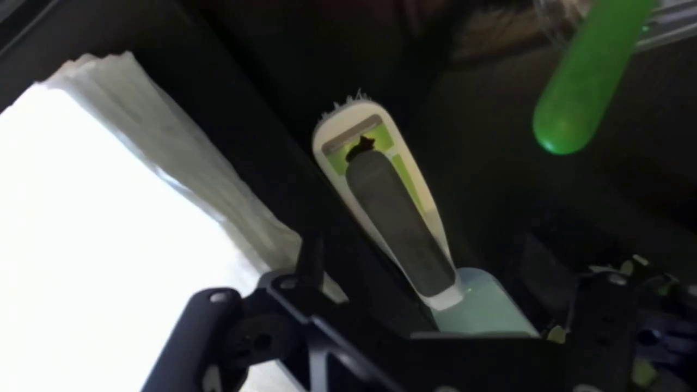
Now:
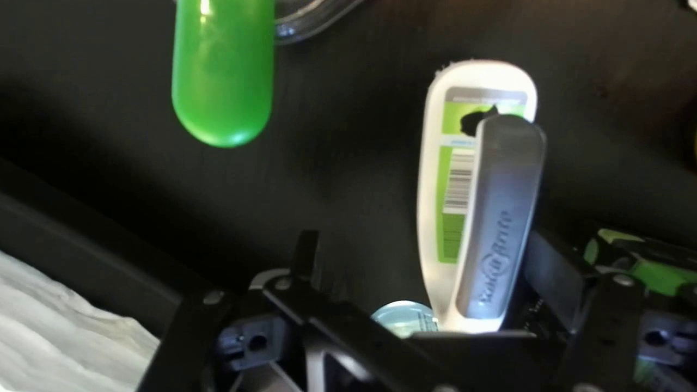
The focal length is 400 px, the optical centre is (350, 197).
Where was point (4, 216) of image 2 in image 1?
[226, 123]
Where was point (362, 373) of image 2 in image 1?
on the gripper
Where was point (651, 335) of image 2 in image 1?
on the gripper
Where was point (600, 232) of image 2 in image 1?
[635, 257]
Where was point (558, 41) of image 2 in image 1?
[658, 113]
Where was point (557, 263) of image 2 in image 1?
on the gripper
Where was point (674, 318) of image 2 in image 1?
on the gripper
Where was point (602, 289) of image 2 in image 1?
on the gripper
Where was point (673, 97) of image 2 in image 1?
out of view
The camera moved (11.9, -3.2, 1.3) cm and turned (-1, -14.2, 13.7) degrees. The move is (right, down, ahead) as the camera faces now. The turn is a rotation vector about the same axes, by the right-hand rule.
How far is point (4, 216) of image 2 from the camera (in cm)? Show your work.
Match in image 1: (226, 123)
Lens distortion: small
With the camera's turn undone = (226, 123) rotated by (1, 14.2, -13.7) degrees = (314, 138)
Parallax in x = 314 - 4 = 310 px
Pixels from centre = 314 - 350 = -36 px
Depth = (focal length * move right - pixels from centre * move ahead) / parallax = (400 * 11.9 - (-36) * 1.3) / 310 = (4760 - (-46.8)) / 310 = 4806.8 / 310 = 15.5 cm
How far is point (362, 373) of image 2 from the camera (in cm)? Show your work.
Match in image 1: it moves with the camera, so can't triangulate
Depth ~ 7.9 cm
